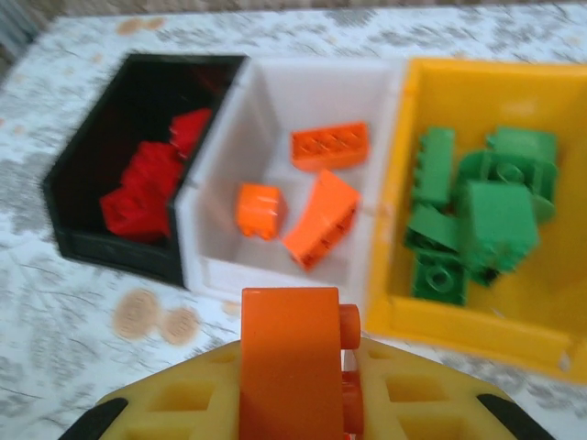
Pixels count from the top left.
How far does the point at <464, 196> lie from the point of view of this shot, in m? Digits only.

0.214

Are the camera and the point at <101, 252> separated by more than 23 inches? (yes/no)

no

